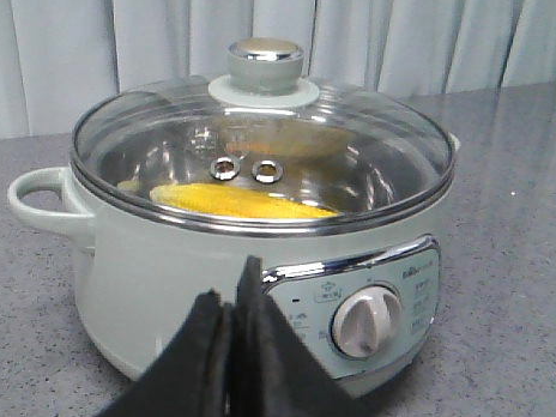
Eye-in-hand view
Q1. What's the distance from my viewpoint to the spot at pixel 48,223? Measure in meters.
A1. 0.308

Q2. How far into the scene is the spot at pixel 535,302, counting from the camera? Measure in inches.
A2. 18.7

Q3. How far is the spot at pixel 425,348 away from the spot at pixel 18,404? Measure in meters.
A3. 0.268

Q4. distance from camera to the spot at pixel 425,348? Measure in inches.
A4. 16.5

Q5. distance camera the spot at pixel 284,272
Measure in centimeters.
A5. 28.3

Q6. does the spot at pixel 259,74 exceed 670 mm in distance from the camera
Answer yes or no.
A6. no

